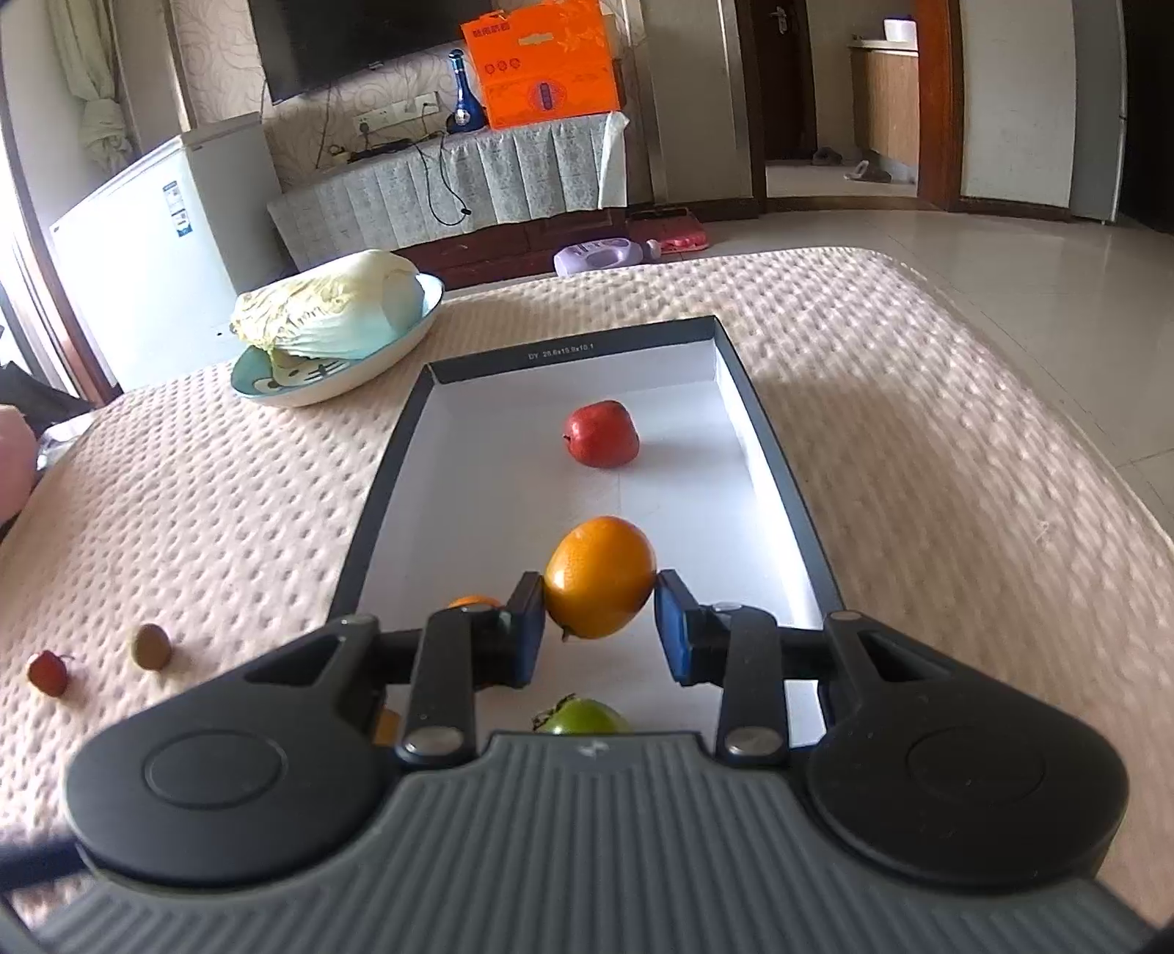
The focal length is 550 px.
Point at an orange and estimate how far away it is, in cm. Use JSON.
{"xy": [601, 574], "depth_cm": 13.2}
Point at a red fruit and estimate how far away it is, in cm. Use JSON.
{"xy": [601, 435], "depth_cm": 25.4}
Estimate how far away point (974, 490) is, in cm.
21.9
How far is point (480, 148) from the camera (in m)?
1.450
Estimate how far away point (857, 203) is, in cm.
210.8
